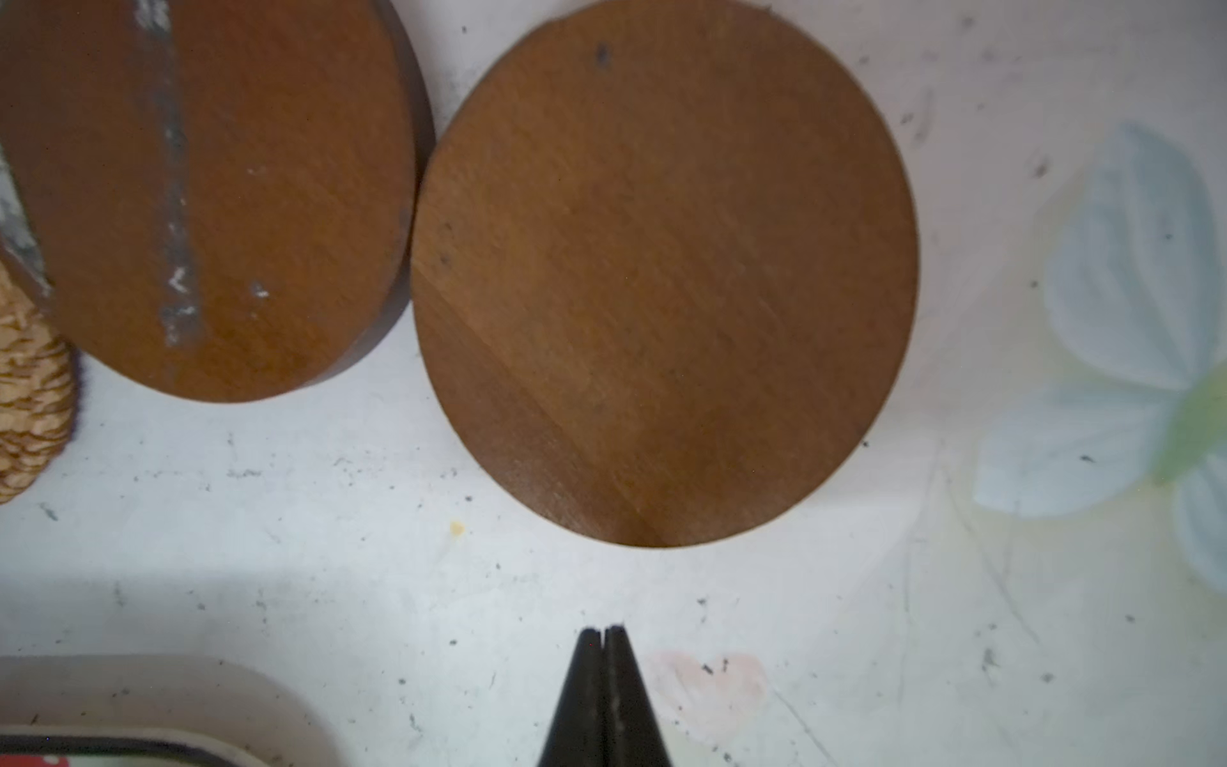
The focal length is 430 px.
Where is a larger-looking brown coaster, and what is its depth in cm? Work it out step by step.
Position in the image: (662, 280)
Endpoints: (412, 272), (917, 272)
Apparent size = 917 − 412 = 505 px
Physical size ≈ 10.7 cm
Depth = focal length × physical size / apparent size = 430 × 10.7 / 505 = 9.1 cm
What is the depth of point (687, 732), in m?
0.13
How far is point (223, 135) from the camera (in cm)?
9.1
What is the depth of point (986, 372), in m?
0.10
